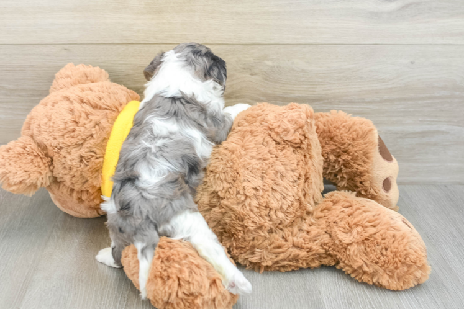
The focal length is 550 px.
Please, the length of the white and gray puppy near [171, 162]?

The maximum extent of the white and gray puppy near [171, 162] is roughly 0.263 m.

